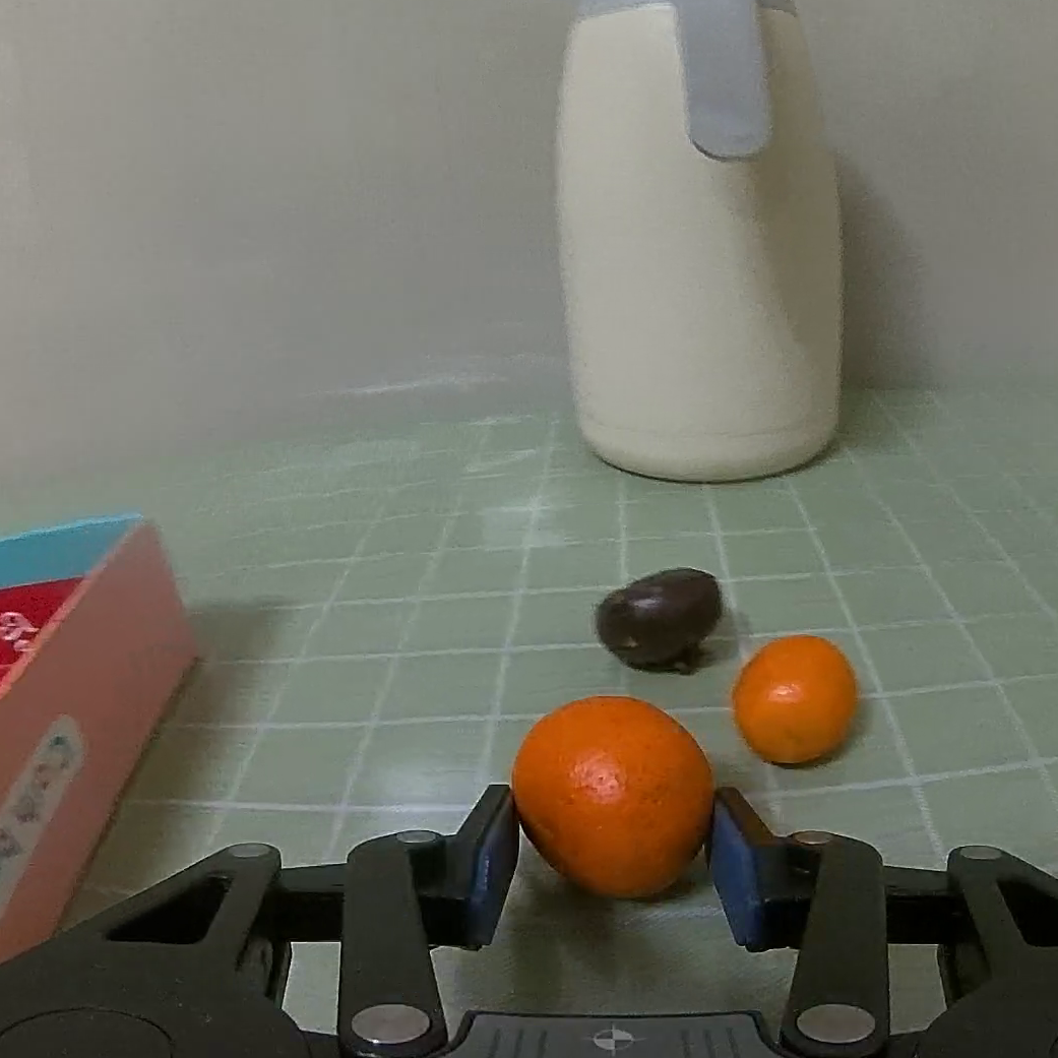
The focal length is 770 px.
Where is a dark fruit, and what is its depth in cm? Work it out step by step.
Location: (662, 617)
Edge pixels: (594, 619), (722, 619)
Size in the image = 722 - 594 = 128 px
Actual size ≈ 3.6 cm
Distance from the camera = focal length · actual size / size in the image = 770 · 3.6 / 128 = 21.7 cm
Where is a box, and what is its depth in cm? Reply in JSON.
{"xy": [37, 734], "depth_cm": 15.2}
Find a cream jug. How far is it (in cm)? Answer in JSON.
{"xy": [707, 256], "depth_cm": 26.8}
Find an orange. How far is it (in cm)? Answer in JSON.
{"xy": [613, 795], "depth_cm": 12.1}
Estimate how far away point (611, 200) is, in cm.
26.9
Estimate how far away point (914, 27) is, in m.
0.32
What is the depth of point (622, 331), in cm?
30.0
